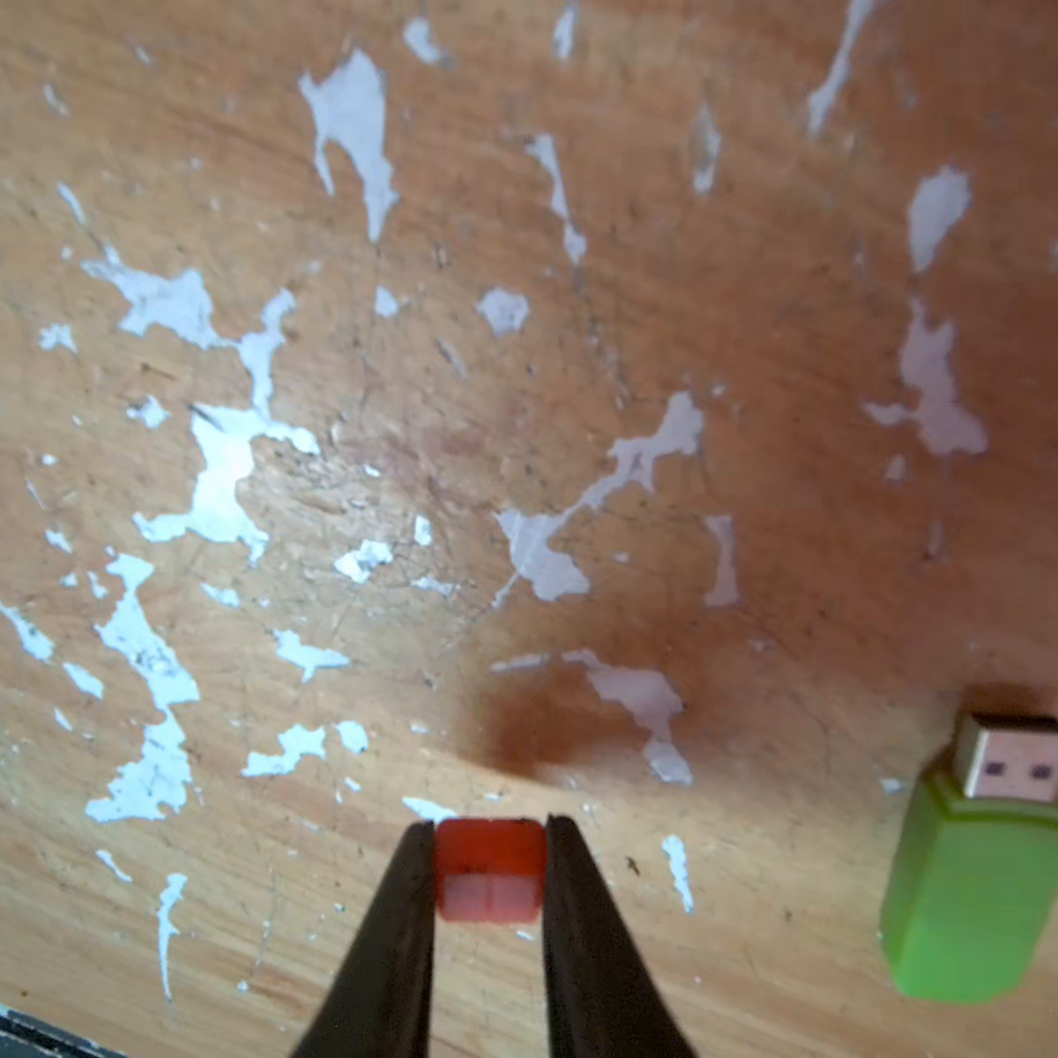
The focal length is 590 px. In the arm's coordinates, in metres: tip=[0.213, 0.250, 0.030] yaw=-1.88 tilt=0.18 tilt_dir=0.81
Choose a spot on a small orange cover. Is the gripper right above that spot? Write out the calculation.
Small orange cover: at (488, 868)
Spot straight below the gripper: (496, 854)
Error right in the picture ≈ -0.001 m
Error up in the picture ≈ 0.003 m
Picture right, in the arm's axes = (cos(yaw), sin(yaw)) = (cos(-1.88), sin(-1.88)) = (-0.304, -0.953)
Picture up, in the arm's axes = (-sin(yaw), cos(yaw)) = (0.953, -0.304)
Move = error right * picture right + error up * picture up = -0.001 * (-0.304, -0.953) + 0.003 * (0.953, -0.304) = (0.003, 0.000) m
Goal = tip + move = (0.213, 0.250) + (0.003, 0.000) = (0.216, 0.250) m
Distance to move = sqrt(0.003^2 + 0.000^2) = 0.003 m
Lined up (within 0.02 m)? 0.003 < 0.02, so yes
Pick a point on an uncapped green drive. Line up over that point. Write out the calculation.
Uncapped green drive: at (974, 879)
Spot straight below the gripper: (496, 854)
Error right in the picture ≈ 0.075 m
Error up in the picture ≈ -0.001 m
Picture right, in the arm's axes = (cos(yaw), sin(yaw)) = (cos(-1.88), sin(-1.88)) = (-0.304, -0.953)
Picture up, in the arm's axes = (-sin(yaw), cos(yaw)) = (0.953, -0.304)
Move = error right * picture right + error up * picture up = 0.075 * (-0.304, -0.953) + (-0.001) * (0.953, -0.304) = (-0.024, -0.071) m
Goal = tip + move = (0.213, 0.250) + (-0.024, -0.071) = (0.189, 0.179) m
Distance to move = sqrt((-0.024)^2 + (-0.071)^2) = 0.075 m
Lined up already (within 0.02 m)? 0.075 >= 0.02, so no
